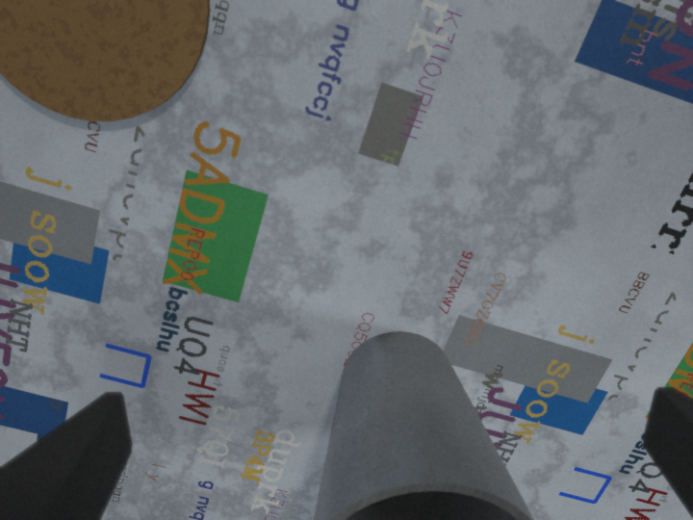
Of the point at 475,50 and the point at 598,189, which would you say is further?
the point at 598,189

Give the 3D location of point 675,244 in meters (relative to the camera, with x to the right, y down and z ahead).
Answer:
(0.142, -0.007, 0.247)

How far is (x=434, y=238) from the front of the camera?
245mm

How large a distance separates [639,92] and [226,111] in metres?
0.16

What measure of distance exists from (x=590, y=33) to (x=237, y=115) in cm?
13.8

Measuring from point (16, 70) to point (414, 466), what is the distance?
20.1cm

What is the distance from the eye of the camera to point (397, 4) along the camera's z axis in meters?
0.21

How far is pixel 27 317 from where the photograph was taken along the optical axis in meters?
0.26

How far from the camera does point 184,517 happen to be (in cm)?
30.5

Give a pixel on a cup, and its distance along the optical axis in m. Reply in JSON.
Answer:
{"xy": [411, 442], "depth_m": 0.180}

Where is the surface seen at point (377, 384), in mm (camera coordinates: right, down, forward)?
(12, 48, 220)

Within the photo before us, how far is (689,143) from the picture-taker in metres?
0.23

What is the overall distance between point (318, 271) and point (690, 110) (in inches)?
6.43

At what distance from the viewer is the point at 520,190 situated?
23.7 centimetres

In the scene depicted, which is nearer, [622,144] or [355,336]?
[622,144]

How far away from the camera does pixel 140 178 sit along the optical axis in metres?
0.23

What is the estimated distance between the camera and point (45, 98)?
21.9 cm
